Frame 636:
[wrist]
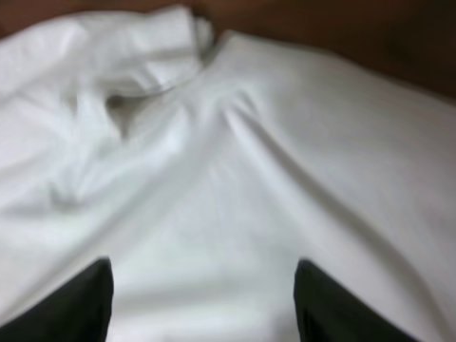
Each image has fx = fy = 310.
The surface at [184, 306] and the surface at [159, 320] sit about 2.3 cm from each other.
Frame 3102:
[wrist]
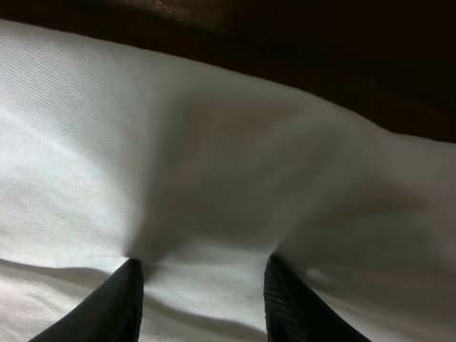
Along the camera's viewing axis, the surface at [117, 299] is 6.6 cm out.
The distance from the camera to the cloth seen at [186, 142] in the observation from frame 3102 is 8.0 cm.
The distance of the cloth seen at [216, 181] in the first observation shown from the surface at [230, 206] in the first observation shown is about 2.1 cm.
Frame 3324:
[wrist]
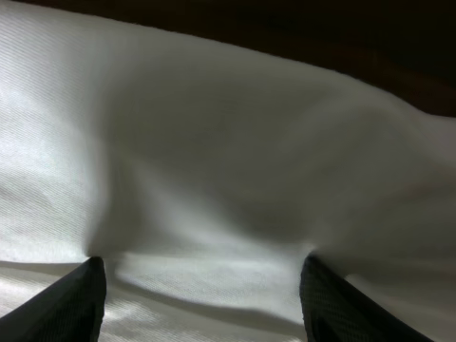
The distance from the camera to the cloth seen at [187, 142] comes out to 8.1 cm.
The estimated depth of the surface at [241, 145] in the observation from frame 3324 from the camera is 8.1 cm.
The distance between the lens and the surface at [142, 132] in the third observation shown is 8.0 cm.
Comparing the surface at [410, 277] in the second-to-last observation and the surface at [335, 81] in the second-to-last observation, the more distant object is the surface at [410, 277] in the second-to-last observation.
